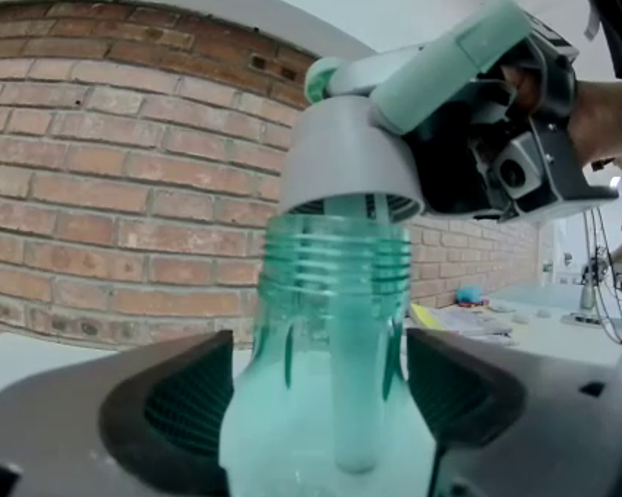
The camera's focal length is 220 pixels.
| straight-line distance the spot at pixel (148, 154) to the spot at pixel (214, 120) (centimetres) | 14.1 |
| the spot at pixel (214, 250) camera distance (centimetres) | 40.1 |
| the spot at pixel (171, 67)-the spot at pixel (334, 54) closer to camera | spot at pixel (171, 67) |
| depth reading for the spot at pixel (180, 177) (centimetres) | 36.3 |
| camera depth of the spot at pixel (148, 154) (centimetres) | 33.3 |
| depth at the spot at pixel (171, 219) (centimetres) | 36.3 |
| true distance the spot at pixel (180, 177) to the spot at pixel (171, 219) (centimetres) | 7.9 |
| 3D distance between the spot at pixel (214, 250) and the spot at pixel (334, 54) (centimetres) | 52.0 |
